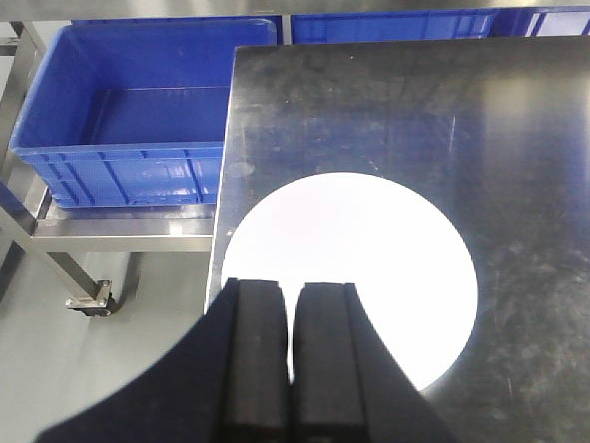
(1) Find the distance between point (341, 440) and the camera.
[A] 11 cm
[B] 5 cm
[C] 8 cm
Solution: C
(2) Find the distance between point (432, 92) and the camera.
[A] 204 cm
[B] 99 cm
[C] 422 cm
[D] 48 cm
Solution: D
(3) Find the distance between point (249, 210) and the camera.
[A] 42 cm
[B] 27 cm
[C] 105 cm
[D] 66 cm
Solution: A
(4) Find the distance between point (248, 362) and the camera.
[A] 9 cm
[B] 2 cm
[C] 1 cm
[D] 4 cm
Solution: A
